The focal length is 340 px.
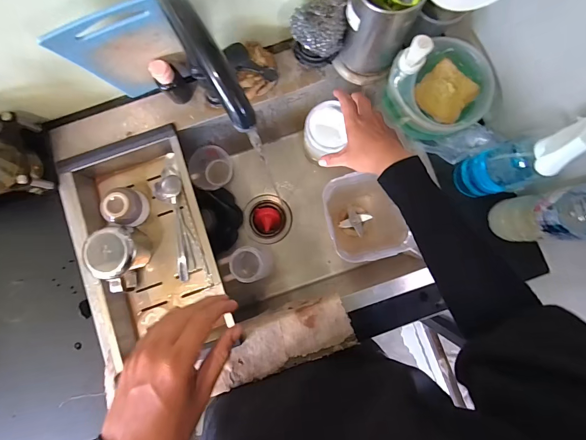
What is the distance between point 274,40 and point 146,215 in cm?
38.2

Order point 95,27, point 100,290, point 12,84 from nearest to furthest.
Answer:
point 95,27, point 12,84, point 100,290

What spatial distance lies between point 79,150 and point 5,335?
32.4 cm

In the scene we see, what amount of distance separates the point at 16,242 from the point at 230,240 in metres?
0.373

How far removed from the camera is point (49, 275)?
57.7 centimetres

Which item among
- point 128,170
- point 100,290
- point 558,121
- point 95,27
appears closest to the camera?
point 95,27

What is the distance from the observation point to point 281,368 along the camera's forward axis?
0.550 metres

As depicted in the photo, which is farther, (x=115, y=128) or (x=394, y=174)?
(x=115, y=128)

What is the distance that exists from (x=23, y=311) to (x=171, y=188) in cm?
31.0

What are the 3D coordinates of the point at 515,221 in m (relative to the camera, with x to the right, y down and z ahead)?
(0.314, 0.001, 0.478)

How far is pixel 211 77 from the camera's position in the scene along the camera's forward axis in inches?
9.98

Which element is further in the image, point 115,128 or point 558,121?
point 115,128

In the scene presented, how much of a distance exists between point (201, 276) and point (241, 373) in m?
0.171

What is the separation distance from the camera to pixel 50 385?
0.573 metres

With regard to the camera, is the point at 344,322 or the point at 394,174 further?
the point at 344,322

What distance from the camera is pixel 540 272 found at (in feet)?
1.816

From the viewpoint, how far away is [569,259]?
499mm

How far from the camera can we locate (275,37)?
0.559 metres

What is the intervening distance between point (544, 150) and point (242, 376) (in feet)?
1.676

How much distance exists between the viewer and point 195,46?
0.244 metres

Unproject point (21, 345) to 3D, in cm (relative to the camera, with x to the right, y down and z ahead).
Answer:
(-44.4, 20.4, 56.8)

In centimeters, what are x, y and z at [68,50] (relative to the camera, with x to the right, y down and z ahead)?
(-25.4, -19.2, 37.3)

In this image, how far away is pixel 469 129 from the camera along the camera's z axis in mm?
533
